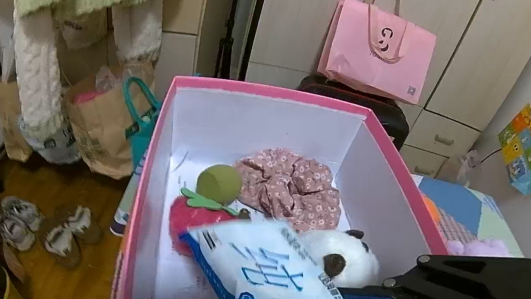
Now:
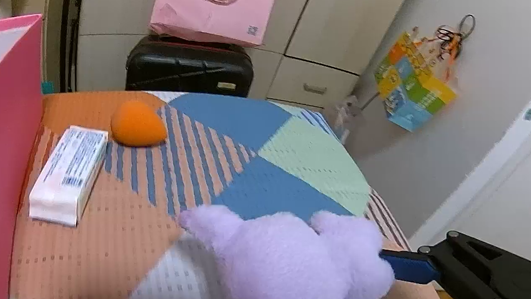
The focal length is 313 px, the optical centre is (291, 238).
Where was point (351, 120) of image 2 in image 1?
[471, 172]
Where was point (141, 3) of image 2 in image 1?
[306, 42]
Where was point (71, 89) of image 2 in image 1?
hidden
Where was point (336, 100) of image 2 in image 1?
[460, 152]
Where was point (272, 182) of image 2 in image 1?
hidden
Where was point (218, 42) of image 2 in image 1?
[381, 95]
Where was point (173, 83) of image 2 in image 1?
hidden
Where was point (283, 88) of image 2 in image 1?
[419, 137]
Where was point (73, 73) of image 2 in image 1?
hidden
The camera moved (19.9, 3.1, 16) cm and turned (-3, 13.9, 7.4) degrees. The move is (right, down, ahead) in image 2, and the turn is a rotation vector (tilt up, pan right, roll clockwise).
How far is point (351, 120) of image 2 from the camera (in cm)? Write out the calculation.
Match in image 1: (471, 172)
Lens distortion: too large to triangulate
Estimated depth ~ 114.7 cm
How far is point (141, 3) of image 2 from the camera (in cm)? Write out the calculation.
Match in image 1: (306, 42)
Lens distortion: too large to triangulate
Estimated depth ~ 62.5 cm
